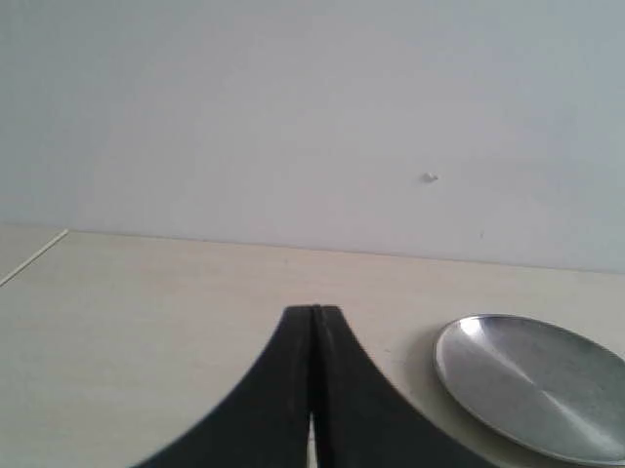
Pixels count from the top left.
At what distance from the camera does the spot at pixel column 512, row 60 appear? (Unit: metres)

0.594 metres

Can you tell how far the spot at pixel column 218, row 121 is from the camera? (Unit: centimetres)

63.3 centimetres

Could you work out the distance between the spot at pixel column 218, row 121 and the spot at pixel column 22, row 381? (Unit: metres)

0.365 metres

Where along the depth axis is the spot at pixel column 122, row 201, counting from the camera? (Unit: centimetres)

68.6 centimetres

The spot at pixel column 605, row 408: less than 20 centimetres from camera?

no

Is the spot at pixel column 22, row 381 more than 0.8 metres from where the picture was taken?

no

